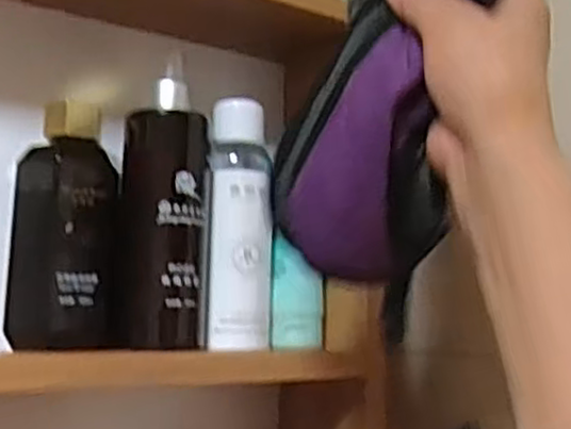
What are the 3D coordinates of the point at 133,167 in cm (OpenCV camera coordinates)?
(-9.5, -3.0, 48.0)

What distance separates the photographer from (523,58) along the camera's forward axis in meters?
0.30

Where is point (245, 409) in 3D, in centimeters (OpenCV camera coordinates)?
(-2.9, 14.2, 56.5)

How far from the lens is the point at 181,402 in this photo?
0.55 m

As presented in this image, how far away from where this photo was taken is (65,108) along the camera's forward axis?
471mm

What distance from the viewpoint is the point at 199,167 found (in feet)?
1.61

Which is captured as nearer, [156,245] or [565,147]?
[156,245]

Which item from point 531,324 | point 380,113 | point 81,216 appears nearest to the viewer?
point 531,324

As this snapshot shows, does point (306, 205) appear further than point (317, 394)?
No

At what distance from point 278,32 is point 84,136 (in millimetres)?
168

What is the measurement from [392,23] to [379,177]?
0.07 meters

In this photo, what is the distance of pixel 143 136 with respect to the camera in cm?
48.7

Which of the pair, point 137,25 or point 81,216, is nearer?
point 81,216

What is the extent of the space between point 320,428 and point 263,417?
0.05 m

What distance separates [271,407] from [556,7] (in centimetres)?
36.0

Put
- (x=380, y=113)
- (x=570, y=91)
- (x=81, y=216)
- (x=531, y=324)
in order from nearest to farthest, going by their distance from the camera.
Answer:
(x=531, y=324)
(x=380, y=113)
(x=81, y=216)
(x=570, y=91)

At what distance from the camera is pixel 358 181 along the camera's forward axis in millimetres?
341

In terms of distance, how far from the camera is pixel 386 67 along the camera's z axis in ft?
1.11

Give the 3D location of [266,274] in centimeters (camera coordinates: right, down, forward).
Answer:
(-1.2, 4.0, 51.2)

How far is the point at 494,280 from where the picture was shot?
287 millimetres

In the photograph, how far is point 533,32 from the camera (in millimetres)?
316

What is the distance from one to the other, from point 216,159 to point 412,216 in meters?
0.20

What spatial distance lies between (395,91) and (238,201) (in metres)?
0.20
